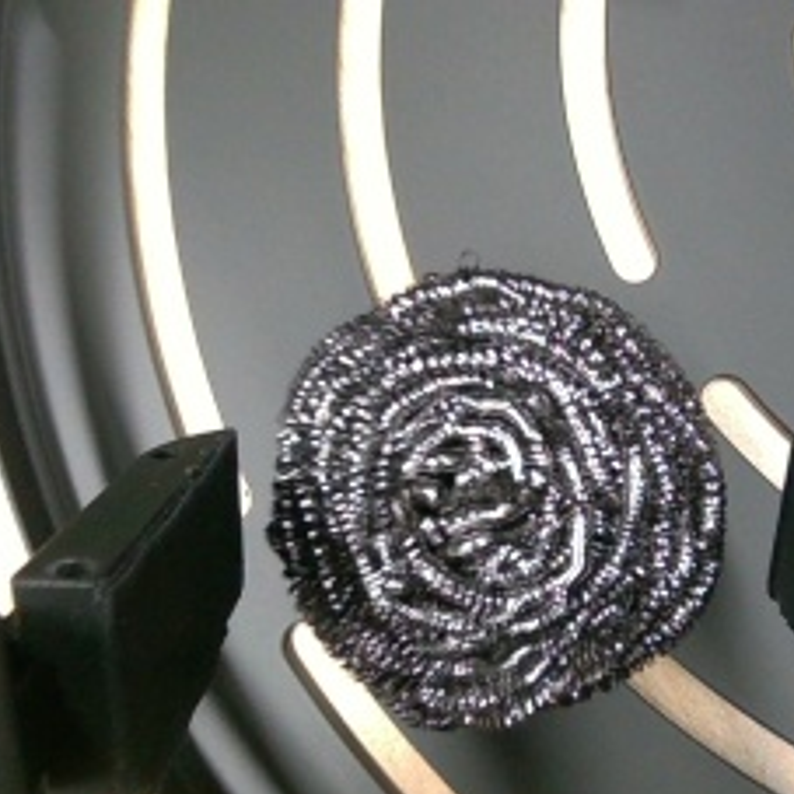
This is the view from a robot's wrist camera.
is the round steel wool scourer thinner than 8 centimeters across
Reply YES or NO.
YES

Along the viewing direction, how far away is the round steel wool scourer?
9.1 centimeters

